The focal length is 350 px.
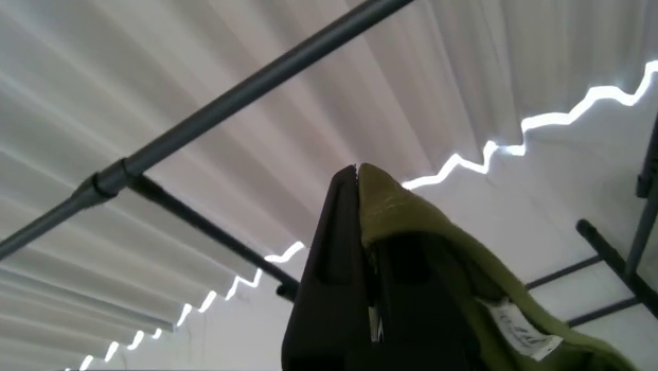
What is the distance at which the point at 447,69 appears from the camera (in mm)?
1126

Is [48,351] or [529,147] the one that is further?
[48,351]

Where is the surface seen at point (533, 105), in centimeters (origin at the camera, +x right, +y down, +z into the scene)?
(81.3, -31.8, 133.9)

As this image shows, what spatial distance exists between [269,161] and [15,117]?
2.461 feet

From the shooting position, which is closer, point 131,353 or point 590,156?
point 590,156

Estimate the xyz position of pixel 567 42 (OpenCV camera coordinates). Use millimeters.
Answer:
(816, -488, 1150)

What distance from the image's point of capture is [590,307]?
3.336 ft

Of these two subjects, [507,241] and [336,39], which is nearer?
[336,39]

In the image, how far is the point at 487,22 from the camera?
1043mm

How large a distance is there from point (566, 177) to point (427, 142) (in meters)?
0.523

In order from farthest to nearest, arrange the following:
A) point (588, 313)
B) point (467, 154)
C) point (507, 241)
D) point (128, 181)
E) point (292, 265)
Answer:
point (292, 265), point (467, 154), point (507, 241), point (588, 313), point (128, 181)

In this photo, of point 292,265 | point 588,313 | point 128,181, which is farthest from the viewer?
point 292,265

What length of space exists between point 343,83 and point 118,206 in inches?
36.55

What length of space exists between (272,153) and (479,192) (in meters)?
0.853

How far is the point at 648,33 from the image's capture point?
1.192 metres

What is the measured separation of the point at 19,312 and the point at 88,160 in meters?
0.947

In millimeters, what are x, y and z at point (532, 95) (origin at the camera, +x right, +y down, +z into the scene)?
(786, -346, 1302)

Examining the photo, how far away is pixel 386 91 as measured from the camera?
3.804 ft

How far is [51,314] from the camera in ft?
5.134

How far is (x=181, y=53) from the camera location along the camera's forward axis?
3.079 feet

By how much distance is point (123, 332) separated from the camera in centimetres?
180.3

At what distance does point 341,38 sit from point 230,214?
1.220 metres

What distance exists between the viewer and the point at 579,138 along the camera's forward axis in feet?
4.340
